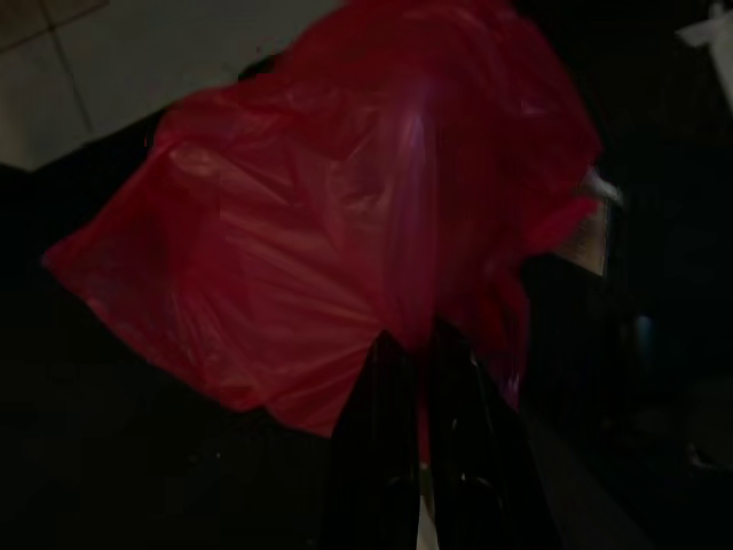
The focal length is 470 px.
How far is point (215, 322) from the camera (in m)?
0.138
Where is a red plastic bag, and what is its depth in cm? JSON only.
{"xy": [322, 203], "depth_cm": 11.1}
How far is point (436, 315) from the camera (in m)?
0.099
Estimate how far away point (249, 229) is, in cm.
12.7
